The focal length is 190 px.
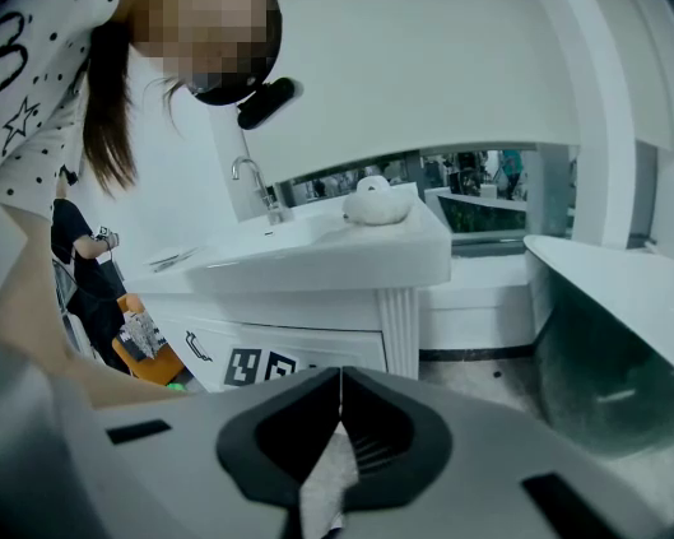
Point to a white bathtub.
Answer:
[649,310]

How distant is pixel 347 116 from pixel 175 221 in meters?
1.161

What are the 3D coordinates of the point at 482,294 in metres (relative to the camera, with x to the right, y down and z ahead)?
(0.587, 0.104, 0.664)

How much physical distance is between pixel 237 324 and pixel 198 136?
94.9 cm

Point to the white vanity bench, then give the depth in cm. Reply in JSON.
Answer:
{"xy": [316, 261], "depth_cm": 21.1}

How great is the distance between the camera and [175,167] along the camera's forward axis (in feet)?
2.732

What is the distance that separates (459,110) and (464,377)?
1110 millimetres

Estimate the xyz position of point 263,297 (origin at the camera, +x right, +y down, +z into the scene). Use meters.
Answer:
(-0.128, 0.048, 0.322)

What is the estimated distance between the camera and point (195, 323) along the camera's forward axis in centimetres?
47.2

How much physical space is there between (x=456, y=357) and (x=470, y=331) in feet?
0.473

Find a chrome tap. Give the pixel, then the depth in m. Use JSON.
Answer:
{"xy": [273, 210], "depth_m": 0.693}

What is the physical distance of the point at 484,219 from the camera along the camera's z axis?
92.6 cm

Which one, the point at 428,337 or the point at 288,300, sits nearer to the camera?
the point at 288,300

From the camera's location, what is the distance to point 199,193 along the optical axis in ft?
2.800

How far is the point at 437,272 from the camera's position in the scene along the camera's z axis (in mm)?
174

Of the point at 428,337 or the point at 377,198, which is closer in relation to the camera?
the point at 377,198

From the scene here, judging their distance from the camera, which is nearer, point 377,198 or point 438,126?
point 377,198

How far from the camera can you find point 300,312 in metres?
0.311

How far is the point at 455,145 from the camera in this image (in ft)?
2.099

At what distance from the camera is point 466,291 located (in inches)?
26.59
